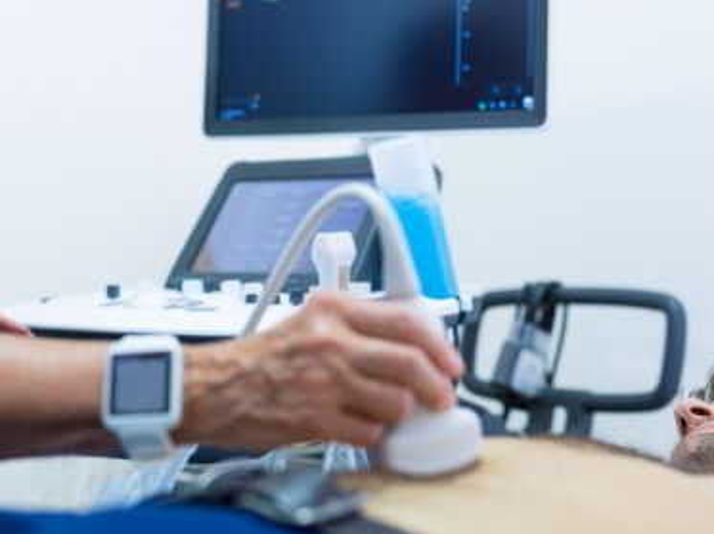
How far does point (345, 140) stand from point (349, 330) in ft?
5.14

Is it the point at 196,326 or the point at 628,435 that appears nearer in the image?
the point at 196,326

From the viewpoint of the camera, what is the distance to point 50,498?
7.11ft

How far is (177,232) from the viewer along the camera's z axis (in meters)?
2.43

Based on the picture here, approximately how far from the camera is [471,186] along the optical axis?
2.22 meters

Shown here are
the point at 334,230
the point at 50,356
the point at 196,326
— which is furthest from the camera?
the point at 334,230

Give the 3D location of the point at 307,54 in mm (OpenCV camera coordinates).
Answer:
(-91, -389, 1883)

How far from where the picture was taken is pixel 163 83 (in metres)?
2.41

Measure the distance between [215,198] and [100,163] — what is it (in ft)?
1.72

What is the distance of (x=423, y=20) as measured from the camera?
1.80 m

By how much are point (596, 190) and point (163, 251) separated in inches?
38.5

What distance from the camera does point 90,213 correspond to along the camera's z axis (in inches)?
89.6

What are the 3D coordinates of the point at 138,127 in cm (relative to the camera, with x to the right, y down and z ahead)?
(-50, -32, 236)

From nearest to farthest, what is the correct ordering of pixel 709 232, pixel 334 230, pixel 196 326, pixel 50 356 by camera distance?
pixel 50 356, pixel 196 326, pixel 334 230, pixel 709 232

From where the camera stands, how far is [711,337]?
203 centimetres

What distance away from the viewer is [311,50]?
74.0 inches

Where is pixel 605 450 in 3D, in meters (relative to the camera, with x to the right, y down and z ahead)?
(0.21, 0.15, 0.91)

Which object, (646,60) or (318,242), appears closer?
(318,242)

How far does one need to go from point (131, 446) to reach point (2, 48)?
1593 mm

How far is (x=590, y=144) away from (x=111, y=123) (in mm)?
1042

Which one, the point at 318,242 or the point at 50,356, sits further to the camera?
the point at 318,242

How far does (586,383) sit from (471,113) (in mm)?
676

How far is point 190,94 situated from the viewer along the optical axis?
2.46 meters
